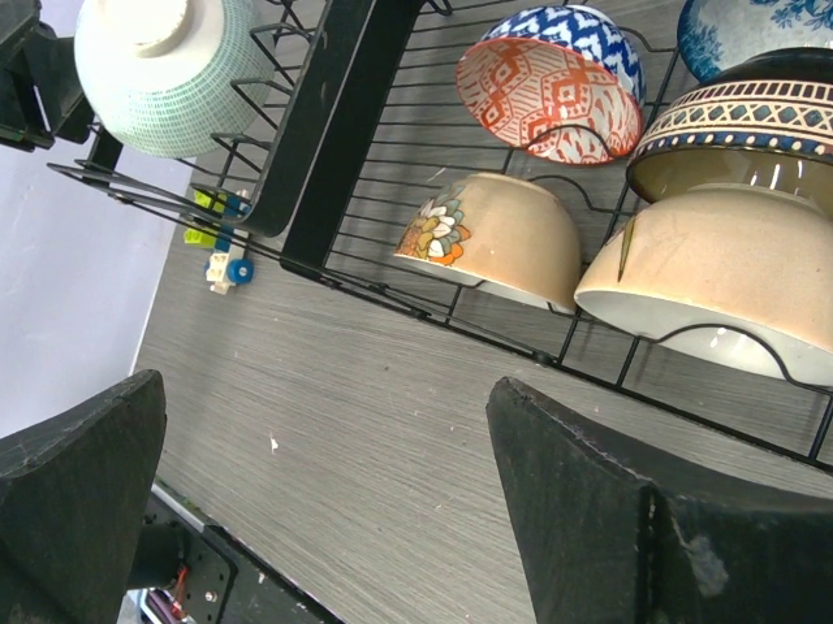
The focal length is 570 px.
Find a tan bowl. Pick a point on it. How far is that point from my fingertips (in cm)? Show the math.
Where the fingertips would meet: pixel (325, 387), depth ≈ 14.9 cm
Tan bowl: pixel (491, 234), depth ≈ 29.6 cm
Forward = object depth − fingertip depth = 29.6 − 14.9 = 14.7 cm
Right of the fingertips ≈ 8.4 cm
Down from the fingertips ≈ -6.3 cm
Straight-line distance = √(forward² + right² + down²) = √(14.7² + 8.4² + (-6.3)²) = 18.1 cm
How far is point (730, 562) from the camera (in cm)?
5.8
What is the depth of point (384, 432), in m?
0.455
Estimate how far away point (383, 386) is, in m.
0.466
